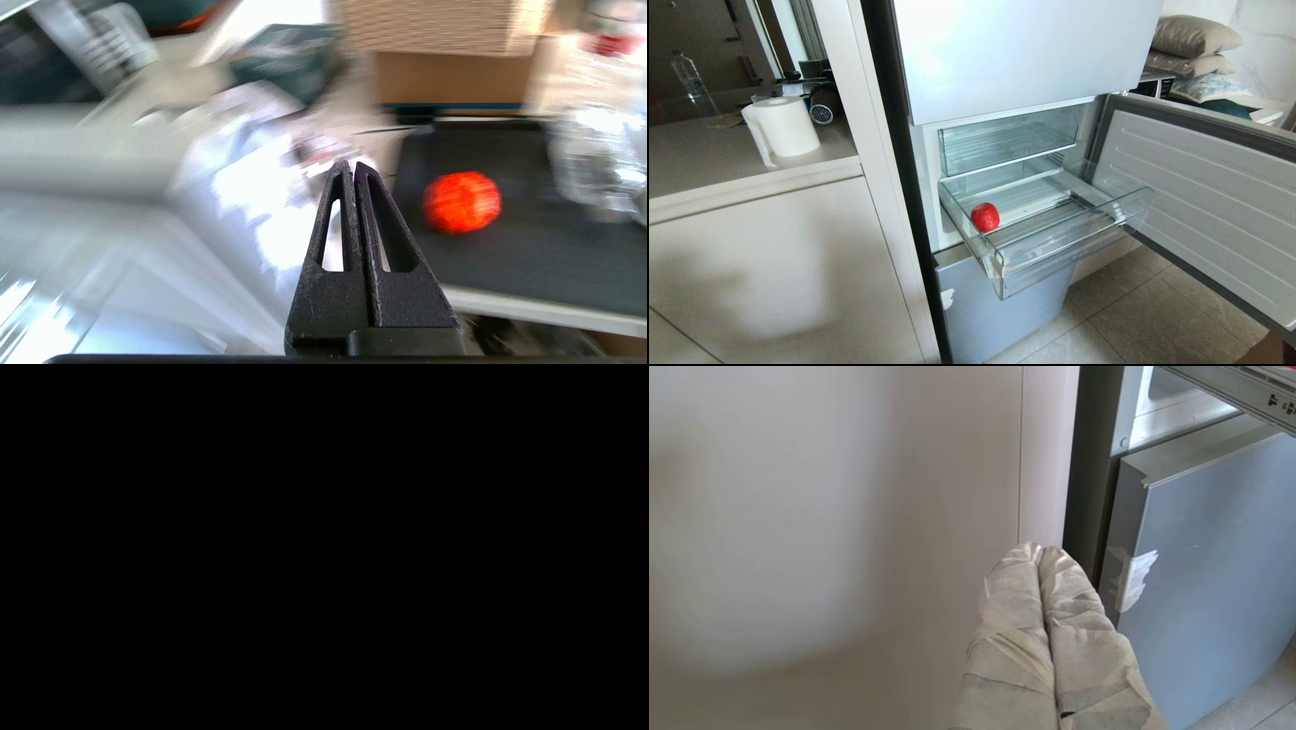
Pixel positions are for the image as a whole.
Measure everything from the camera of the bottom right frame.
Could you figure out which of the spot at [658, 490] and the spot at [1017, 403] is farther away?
spot at [1017, 403]
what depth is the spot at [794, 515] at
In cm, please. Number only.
46.1
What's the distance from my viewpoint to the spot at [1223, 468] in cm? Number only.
60.6
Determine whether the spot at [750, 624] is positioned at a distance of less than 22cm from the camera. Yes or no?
no
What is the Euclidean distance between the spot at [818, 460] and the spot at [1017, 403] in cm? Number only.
19.3
